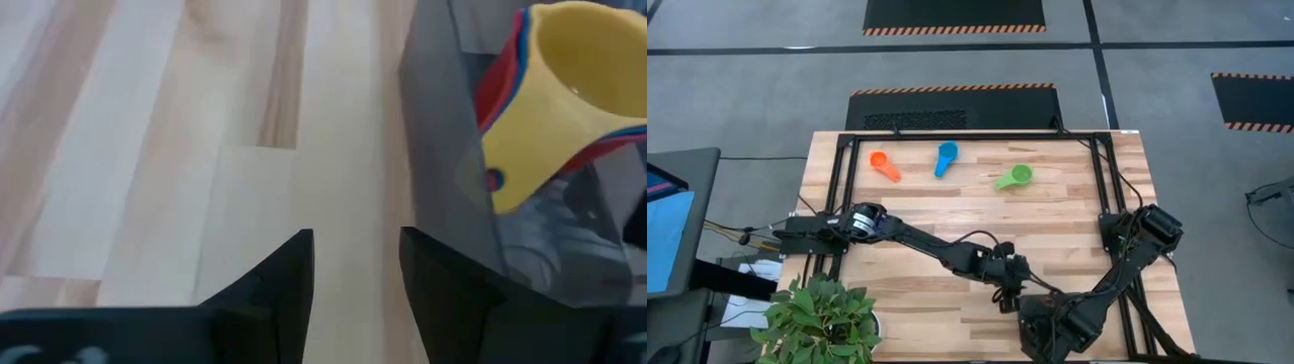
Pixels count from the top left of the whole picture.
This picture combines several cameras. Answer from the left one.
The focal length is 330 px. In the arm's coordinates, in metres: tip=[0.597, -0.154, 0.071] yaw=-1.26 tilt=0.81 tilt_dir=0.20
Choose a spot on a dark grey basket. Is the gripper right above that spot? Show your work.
Dark grey basket: at (437, 151)
Going straight down, the gripper lands at: (333, 277)
Offset right in the image ~ 0.050 m
Offset up in the image ~ 0.057 m
Image right, in the arm's axes = (cos(yaw), sin(yaw)) = (cos(-1.26), sin(-1.26)) = (0.306, -0.952)
Image up, in the arm's axes = (-sin(yaw), cos(yaw)) = (0.952, 0.306)
Move = offset right * image right + offset up * image up = 0.050 * (0.306, -0.952) + 0.057 * (0.952, 0.306) = (0.070, -0.030) m
Target = tip + move = (0.597, -0.154) + (0.070, -0.030) = (0.667, -0.184) m
Distance to move = sqrt(0.070**2 + (-0.030)**2) = 0.076 m
Lined up (within 0.02 m)? 0.076 >= 0.02, so no
